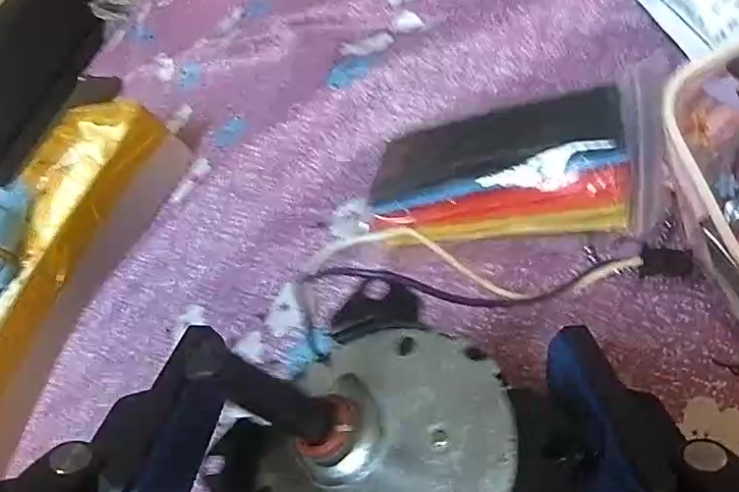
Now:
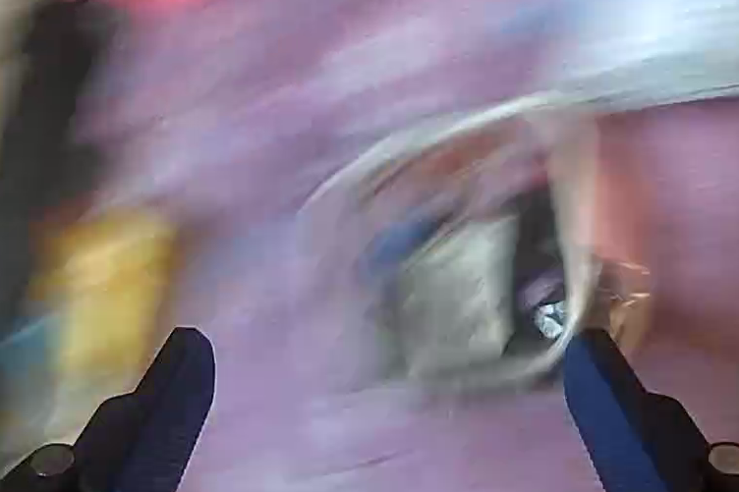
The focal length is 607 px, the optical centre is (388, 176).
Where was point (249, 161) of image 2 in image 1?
[266, 66]
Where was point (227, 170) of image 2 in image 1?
[240, 77]
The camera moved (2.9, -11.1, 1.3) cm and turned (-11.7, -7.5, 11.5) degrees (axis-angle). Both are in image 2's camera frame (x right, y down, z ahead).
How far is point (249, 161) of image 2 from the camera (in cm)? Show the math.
Same point in image 1: (266, 66)
Lens distortion: small
With the camera's turn undone = (266, 66) rotated by (11.7, 7.5, -11.5) degrees = (310, -44)
Disparity in y = -44 - 161 = -205 px
Pixels from centre = -44 - 176 = -220 px
Depth = (focal length * move down - pixels from centre * move ahead) / disparity = (607 * (-11.1) - (-220) * 1.3) / (-205) = (-6737.7 - (-286)) / (-205) = -6451.7 / (-205) = 31.5 cm
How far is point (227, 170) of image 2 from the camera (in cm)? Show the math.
Same point in image 1: (240, 77)
Lens distortion: small
With the camera's turn undone = (240, 77) rotated by (11.7, 7.5, -11.5) degrees = (287, -26)
Disparity in y = -26 - 170 = -196 px
Pixels from centre = -26 - 176 = -202 px
Depth = (focal length * move down - pixels from centre * move ahead) / disparity = (607 * (-11.1) - (-202) * 1.3) / (-196) = (-6737.7 - (-262.6)) / (-196) = -6475.1 / (-196) = 33.0 cm
